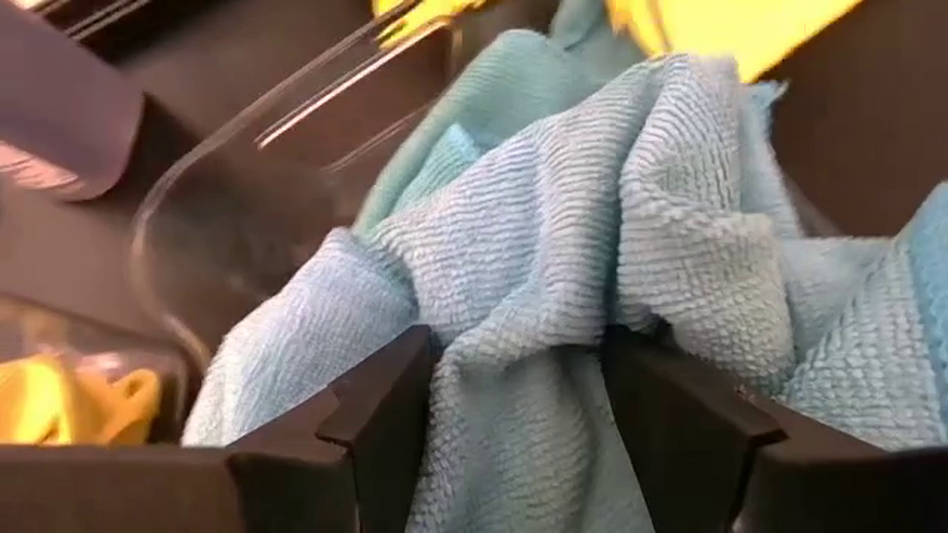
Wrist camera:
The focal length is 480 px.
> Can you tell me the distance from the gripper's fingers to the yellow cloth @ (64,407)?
20.9 cm
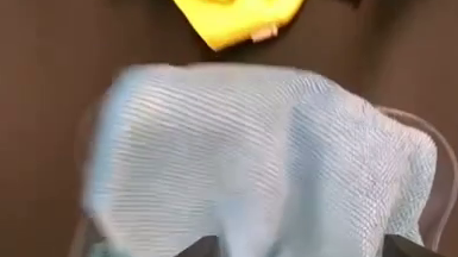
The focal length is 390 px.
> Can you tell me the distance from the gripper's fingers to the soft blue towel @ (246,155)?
5.9 cm
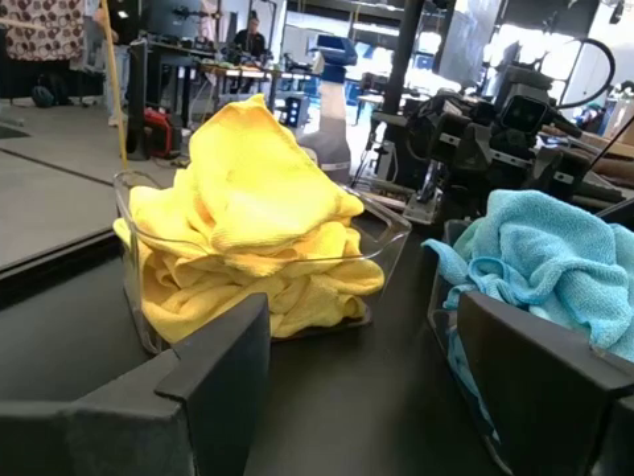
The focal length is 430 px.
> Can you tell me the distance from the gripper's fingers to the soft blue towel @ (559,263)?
23.0 cm
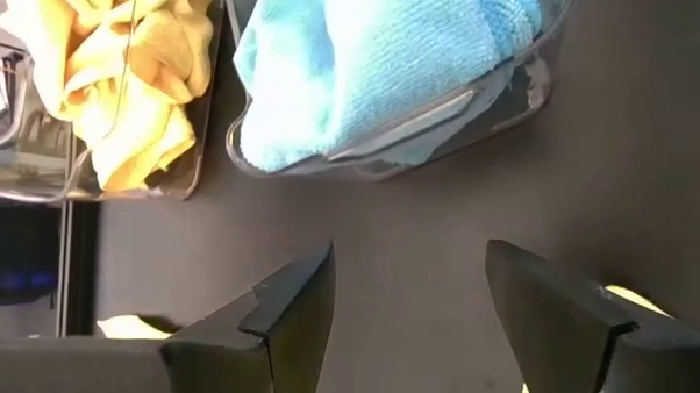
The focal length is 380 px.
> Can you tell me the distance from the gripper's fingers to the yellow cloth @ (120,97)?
31.8 cm
